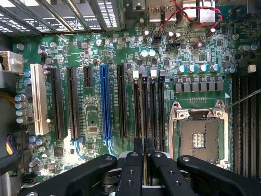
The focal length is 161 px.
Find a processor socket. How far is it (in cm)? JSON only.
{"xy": [200, 136], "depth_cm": 20.6}
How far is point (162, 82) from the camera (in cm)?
19.5
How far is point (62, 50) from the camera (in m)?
0.20
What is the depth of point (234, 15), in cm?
19.5
